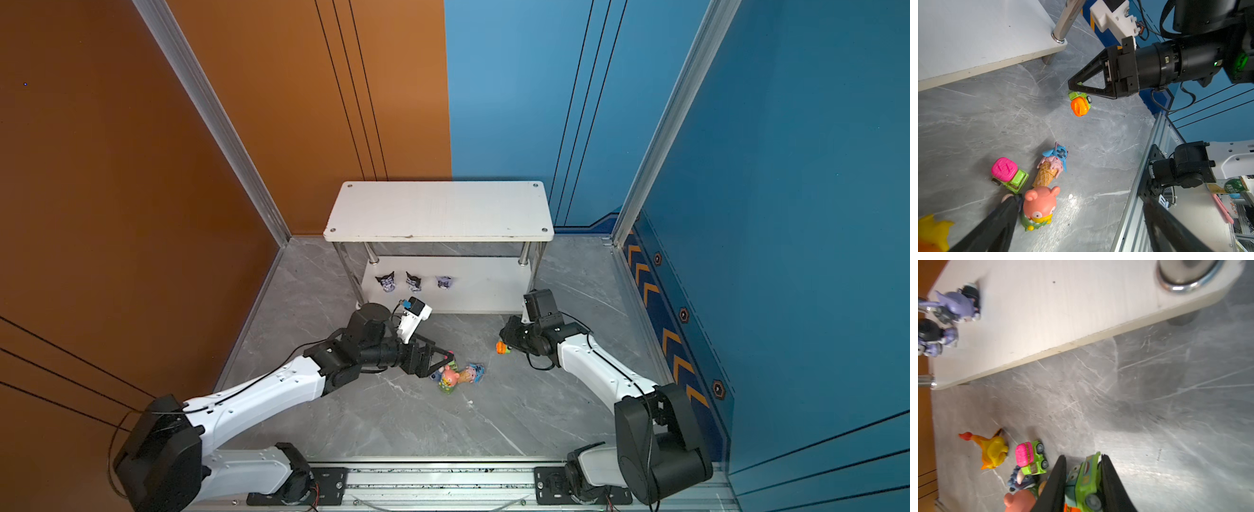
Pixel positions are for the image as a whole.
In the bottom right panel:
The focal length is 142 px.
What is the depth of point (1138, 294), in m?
0.088
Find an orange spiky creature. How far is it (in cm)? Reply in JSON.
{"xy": [990, 449], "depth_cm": 24.6}
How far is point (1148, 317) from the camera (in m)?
0.087
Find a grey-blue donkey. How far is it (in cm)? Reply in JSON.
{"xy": [1021, 480], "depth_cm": 21.8}
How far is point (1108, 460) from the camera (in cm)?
8.5
